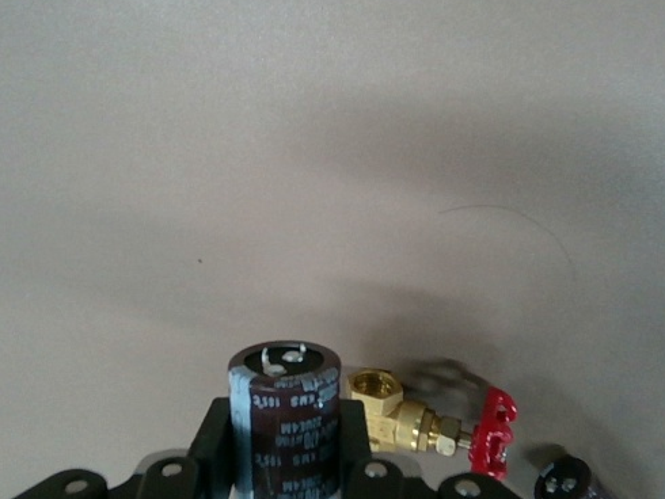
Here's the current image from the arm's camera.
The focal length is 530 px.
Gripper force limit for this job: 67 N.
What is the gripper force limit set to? 67 N
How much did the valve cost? Can't tell from the photo.
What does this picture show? A black gripper at the bottom edge is at a dark capacitor with two metal terminals, with a red-handled brass valve and another dark cylindrical part nearby on a plain pale surface.
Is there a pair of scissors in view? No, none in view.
From where this photo was taken, how far away is the dark brown capacitor @ (288, 438)? (in centimeters) roughly 13.1 cm
